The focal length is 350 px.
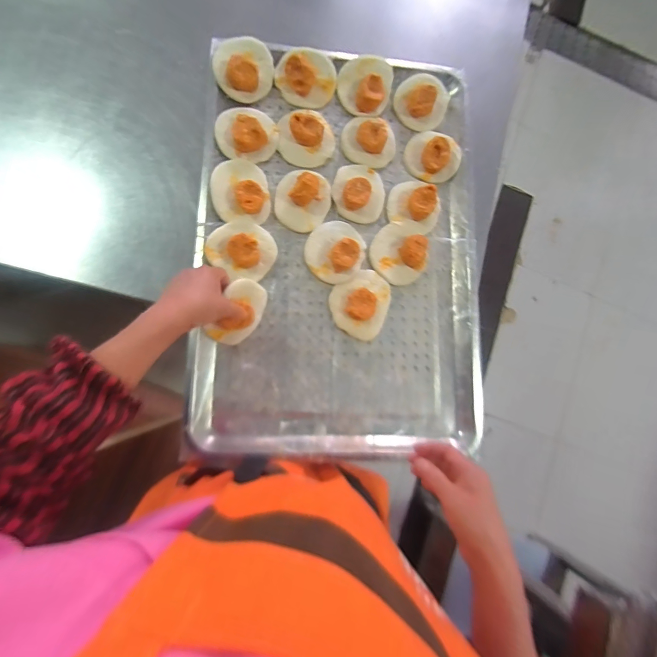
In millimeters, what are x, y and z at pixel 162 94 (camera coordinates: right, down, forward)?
(-245, -346, 517)

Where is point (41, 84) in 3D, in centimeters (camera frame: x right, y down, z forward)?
(-41.8, -35.6, 51.1)

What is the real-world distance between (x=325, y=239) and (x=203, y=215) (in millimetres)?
170

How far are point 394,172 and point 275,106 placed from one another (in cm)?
20.4

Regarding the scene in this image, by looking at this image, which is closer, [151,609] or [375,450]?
[151,609]

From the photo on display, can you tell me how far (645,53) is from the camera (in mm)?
1482

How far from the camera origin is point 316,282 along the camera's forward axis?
19.17 inches

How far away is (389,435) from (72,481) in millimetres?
335

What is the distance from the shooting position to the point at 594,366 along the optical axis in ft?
4.668

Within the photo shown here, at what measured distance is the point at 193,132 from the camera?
0.505 meters

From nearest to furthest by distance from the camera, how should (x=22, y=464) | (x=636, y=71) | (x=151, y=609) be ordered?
(x=151, y=609) < (x=22, y=464) < (x=636, y=71)

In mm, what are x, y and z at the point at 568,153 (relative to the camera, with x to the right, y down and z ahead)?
(1045, -762, 1521)

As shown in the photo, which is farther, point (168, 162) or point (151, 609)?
point (168, 162)

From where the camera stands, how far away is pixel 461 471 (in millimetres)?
339

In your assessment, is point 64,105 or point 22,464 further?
point 64,105

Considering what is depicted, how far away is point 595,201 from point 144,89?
175.9 centimetres

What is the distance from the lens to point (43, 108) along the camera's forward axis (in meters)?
0.503

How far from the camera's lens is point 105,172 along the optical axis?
48.9cm

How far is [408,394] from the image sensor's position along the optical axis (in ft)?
1.553

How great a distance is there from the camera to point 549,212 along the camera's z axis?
1.599 metres

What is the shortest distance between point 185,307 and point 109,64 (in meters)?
0.455

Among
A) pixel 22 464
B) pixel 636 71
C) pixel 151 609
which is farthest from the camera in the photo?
pixel 636 71

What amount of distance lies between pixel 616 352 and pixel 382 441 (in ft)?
4.492
